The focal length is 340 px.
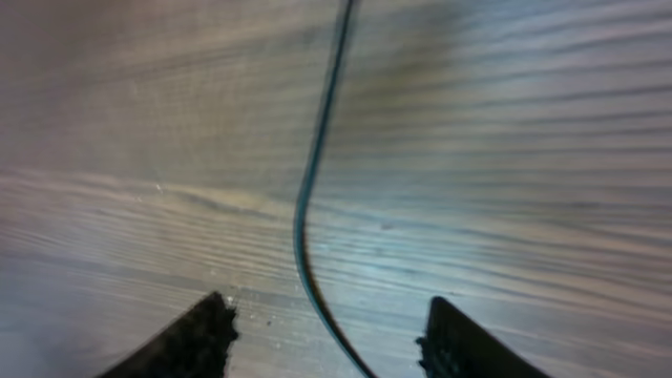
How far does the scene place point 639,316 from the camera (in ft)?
0.562

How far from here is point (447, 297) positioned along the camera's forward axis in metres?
0.195

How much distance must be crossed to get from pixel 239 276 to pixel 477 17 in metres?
0.200

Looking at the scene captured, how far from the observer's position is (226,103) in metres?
0.181

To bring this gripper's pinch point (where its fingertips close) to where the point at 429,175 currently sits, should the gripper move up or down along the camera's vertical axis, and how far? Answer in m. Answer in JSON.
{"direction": "up", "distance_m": 0.041}

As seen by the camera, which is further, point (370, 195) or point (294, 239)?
point (294, 239)

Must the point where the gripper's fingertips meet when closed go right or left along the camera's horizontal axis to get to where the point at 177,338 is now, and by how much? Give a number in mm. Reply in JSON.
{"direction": "left", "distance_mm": 30}

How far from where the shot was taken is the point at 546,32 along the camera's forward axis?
134 mm

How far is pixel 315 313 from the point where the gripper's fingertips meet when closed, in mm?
141

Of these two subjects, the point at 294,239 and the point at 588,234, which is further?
the point at 294,239

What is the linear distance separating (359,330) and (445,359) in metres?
0.150

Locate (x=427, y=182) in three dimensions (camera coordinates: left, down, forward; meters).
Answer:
(-0.047, -0.003, 0.171)

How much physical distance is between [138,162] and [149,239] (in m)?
0.059

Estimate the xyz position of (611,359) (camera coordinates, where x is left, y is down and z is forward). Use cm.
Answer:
(-15.2, 9.4, 18.5)

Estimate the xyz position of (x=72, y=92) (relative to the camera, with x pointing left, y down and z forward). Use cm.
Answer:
(15.7, -5.7, 20.3)

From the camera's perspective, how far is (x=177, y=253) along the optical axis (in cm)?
23.6

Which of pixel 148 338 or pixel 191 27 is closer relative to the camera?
pixel 191 27

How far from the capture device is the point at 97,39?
18.5 cm

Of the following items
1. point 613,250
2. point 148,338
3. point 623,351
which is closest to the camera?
point 613,250

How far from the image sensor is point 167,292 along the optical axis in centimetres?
25.6

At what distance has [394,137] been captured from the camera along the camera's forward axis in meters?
0.166

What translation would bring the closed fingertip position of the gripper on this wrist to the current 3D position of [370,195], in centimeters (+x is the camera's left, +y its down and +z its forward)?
(-2.0, -3.0, 8.7)

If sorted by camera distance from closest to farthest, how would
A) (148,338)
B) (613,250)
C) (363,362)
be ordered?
(613,250)
(363,362)
(148,338)

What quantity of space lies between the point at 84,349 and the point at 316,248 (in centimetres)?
28.1

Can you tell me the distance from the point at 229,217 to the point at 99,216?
0.351ft

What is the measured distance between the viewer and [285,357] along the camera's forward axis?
0.826ft
